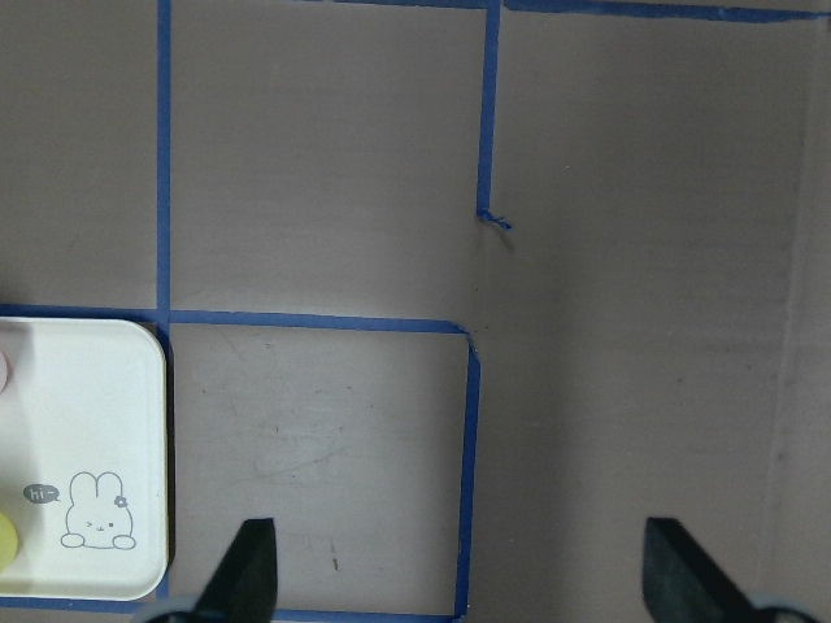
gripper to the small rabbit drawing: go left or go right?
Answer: left
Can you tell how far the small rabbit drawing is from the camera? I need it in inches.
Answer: 18.8 inches
